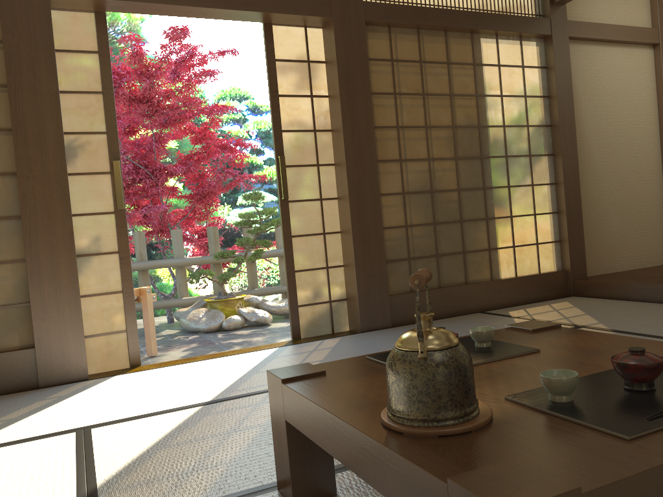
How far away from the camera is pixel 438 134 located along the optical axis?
447cm

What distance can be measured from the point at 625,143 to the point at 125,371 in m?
4.69

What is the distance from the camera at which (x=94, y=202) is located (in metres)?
3.55

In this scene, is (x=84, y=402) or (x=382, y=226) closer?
(x=84, y=402)

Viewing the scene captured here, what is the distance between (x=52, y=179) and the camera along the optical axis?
3.28 m

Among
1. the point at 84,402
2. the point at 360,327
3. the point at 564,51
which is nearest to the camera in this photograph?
the point at 84,402

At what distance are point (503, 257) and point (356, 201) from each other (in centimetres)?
146

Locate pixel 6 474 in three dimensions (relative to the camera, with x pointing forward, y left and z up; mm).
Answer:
(1970, 1116, -774)

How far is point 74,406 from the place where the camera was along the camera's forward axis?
9.07 feet

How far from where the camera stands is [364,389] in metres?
1.39

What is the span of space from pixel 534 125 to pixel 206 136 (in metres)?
4.13

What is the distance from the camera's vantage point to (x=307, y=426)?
4.51 feet

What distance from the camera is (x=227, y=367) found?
131 inches

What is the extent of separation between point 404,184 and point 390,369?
3345 mm

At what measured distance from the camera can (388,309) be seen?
13.7 feet

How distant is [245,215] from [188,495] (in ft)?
13.7

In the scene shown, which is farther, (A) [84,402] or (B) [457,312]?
(B) [457,312]

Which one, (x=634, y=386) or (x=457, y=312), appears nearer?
(x=634, y=386)

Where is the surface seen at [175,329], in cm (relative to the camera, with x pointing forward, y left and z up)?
(578, 157, -82)

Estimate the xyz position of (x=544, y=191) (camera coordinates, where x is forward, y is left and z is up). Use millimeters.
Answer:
(4917, -1821, 491)

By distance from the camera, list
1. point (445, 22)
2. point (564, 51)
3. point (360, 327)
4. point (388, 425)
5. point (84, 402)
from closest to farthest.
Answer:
point (388, 425)
point (84, 402)
point (360, 327)
point (445, 22)
point (564, 51)

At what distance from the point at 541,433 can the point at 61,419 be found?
2.26 meters

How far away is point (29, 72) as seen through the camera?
10.6ft
